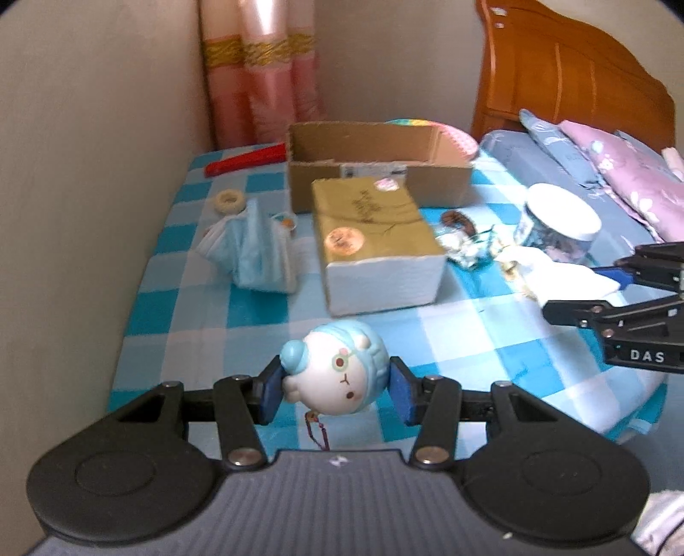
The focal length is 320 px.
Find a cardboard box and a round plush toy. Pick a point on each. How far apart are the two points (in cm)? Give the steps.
Cardboard box: pixel (324, 153), depth ≈ 44.8 cm
Round plush toy: pixel (338, 369), depth ≈ 12.5 cm
Gap in the image plane ≈ 23.6 cm
Depth gap = 44.8 - 12.5 = 32.3 cm
Straight-line distance = √(gap in the image plane² + depth gap²) = √(23.6² + 32.3²) = 40.0 cm
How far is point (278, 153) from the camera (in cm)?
47.8
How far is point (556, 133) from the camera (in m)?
0.863
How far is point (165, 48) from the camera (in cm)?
31.6
